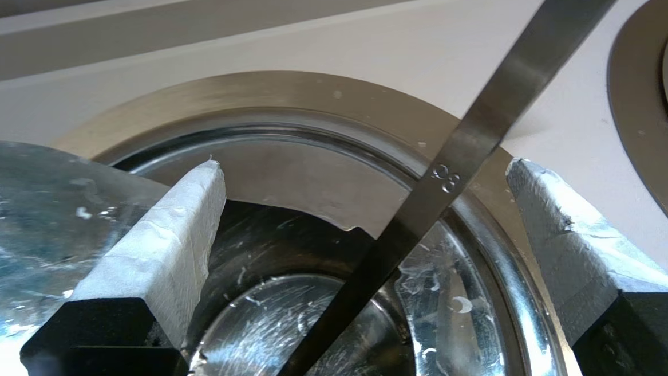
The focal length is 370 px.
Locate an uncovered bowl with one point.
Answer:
(266, 326)

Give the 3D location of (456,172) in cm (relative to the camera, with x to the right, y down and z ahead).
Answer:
(4.2, -0.5, 12.8)

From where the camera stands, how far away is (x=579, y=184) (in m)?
0.180

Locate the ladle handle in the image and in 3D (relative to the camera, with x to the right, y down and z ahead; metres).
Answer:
[471,148], at (0.046, -0.013, 0.123)

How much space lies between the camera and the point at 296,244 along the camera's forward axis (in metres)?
0.171

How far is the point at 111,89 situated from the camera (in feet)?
0.748

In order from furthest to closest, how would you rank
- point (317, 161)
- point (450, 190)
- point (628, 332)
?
point (317, 161) > point (450, 190) > point (628, 332)

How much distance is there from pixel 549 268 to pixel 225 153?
0.151 m

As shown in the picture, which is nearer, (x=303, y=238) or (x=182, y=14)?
(x=303, y=238)

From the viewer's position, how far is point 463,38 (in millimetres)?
239

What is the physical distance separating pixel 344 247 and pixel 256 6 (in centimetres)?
17.5

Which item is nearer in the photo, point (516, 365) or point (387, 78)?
point (516, 365)

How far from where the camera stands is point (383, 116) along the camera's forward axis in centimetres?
19.6

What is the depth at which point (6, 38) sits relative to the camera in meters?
0.228

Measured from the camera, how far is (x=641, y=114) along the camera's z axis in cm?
19.7

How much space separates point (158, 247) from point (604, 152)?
20.8cm

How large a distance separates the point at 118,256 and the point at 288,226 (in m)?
0.088

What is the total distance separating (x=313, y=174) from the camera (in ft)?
0.604

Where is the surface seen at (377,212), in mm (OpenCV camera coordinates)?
(20, 11, 173)
